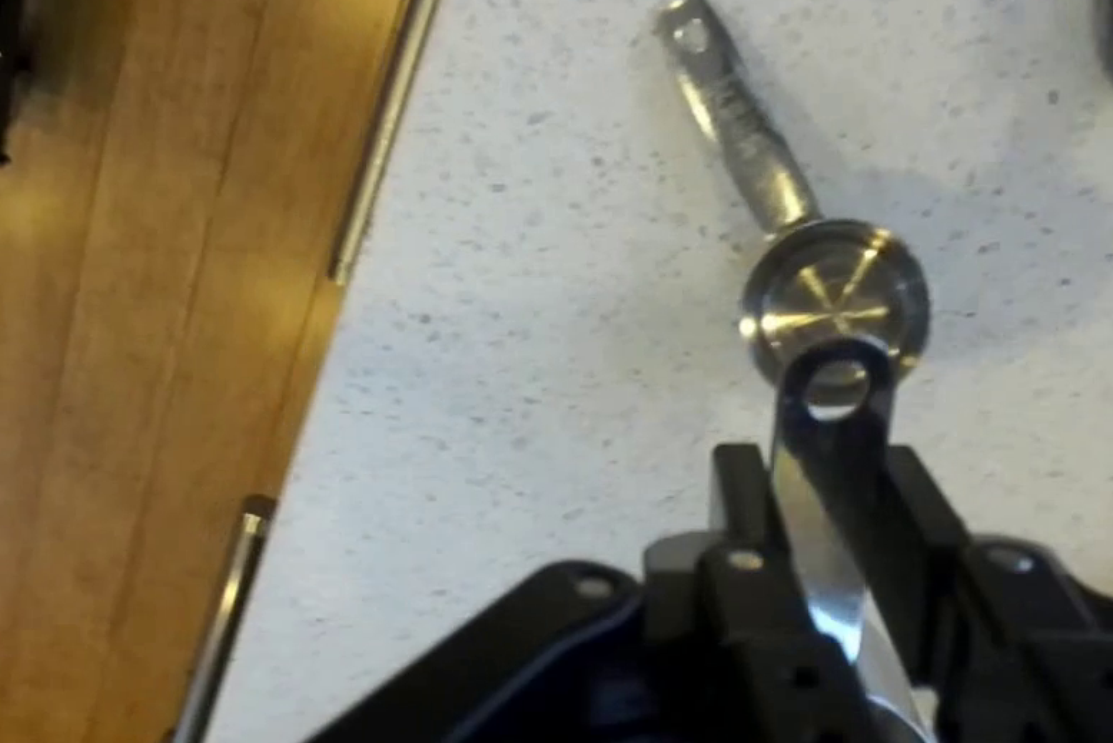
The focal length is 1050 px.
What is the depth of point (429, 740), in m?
0.094
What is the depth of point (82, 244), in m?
1.333
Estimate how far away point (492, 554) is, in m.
0.380
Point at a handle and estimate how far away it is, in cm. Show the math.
Location: (700, 46)
Endpoints: (672, 1), (791, 226)
Size in pixels = sqrt((791 - 672)^2 + (226 - 1)^2) = 255 px
Real size: about 7.0 cm
Distance from the camera = focal length * real size / size in pixels = 1050 * 7.0 / 255 = 28.8 cm
